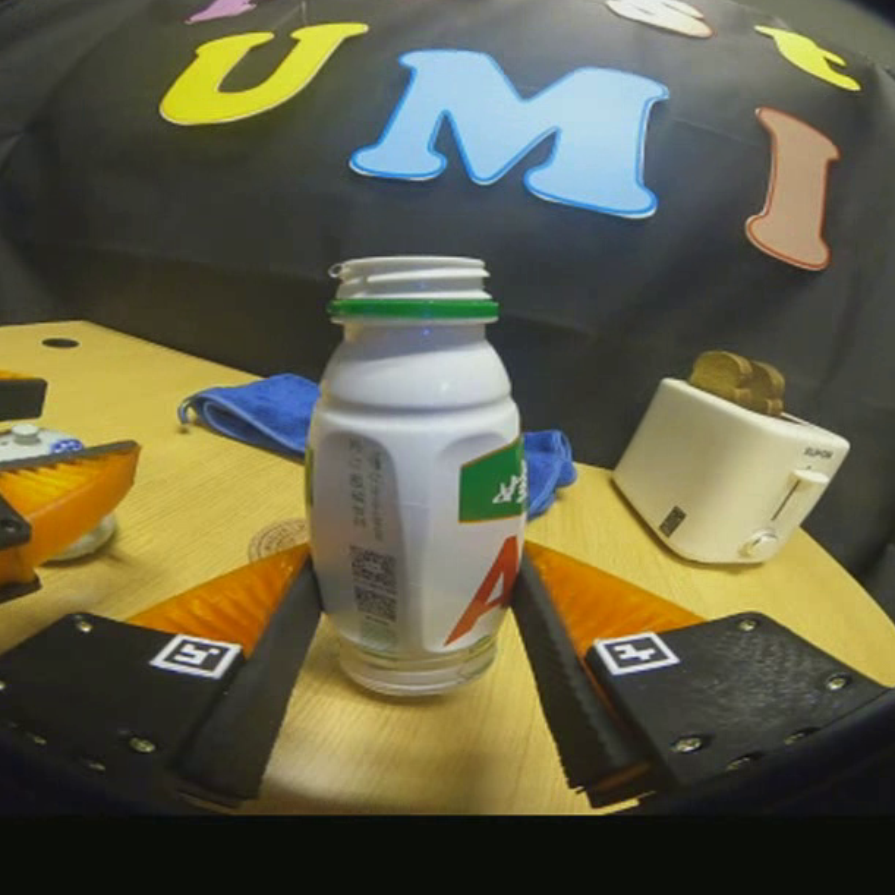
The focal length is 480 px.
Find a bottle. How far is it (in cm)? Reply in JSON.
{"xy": [413, 435], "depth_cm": 9.7}
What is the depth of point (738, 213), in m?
0.372
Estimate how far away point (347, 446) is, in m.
0.103
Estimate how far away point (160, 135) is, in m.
0.566
